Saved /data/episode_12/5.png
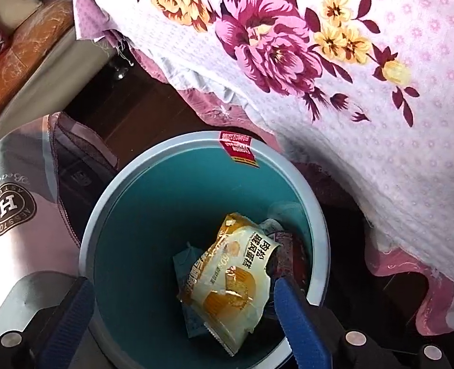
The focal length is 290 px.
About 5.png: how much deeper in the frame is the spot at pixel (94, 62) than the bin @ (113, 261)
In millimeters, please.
671 millimetres
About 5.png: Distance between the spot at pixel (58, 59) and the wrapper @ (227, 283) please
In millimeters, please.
971 millimetres
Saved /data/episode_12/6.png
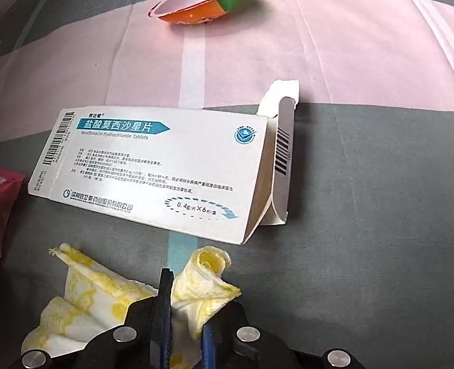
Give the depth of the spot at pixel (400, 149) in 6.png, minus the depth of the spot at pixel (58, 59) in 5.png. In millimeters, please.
-698 millimetres
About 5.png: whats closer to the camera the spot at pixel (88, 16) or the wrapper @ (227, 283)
the wrapper @ (227, 283)
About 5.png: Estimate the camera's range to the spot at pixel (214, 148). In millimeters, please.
281 millimetres
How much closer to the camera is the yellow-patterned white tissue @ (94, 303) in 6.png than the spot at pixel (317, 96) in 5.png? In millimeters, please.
130 millimetres
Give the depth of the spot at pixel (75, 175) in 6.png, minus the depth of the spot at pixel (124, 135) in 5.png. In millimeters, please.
-860 millimetres
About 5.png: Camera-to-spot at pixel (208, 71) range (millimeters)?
380 millimetres
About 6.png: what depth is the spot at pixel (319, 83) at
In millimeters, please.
163 millimetres
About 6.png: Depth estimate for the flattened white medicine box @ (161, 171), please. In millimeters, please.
131 millimetres
